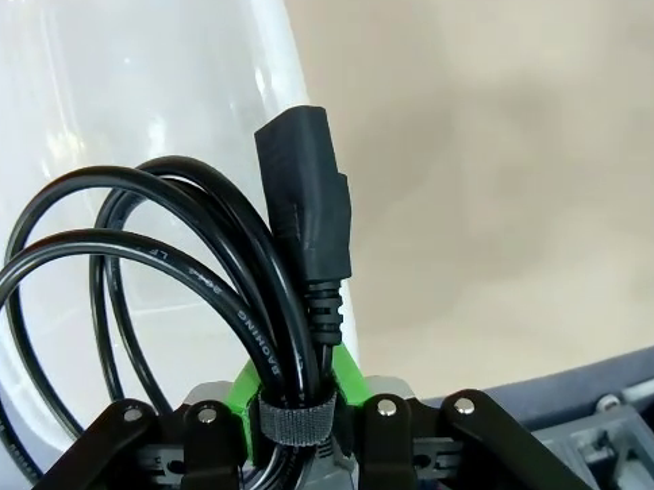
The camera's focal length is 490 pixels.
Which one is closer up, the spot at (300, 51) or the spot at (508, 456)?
The spot at (508, 456)
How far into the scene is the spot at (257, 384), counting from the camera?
Around 0.125 meters
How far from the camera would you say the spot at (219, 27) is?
Around 0.282 meters
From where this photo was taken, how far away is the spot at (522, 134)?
Around 0.314 meters
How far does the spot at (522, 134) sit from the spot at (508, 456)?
Around 0.271 meters
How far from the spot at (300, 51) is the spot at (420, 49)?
Around 0.078 meters
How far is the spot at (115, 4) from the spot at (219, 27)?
Around 0.075 meters
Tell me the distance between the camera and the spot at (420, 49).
Around 0.296 meters
